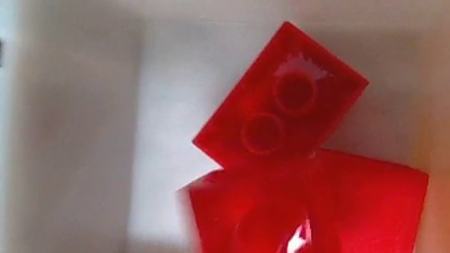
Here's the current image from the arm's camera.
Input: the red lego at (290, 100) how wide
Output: 2.9 centimeters wide.
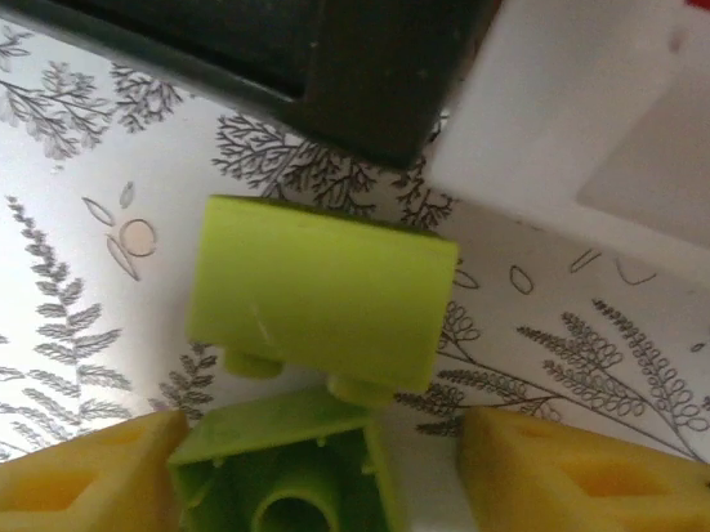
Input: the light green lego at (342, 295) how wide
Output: 1.9 centimeters wide.
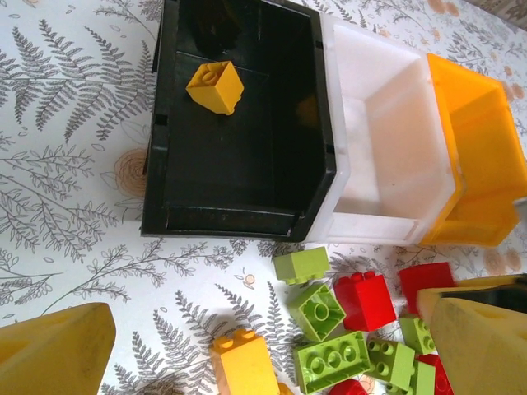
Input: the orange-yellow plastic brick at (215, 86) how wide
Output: 4.2 centimeters wide.
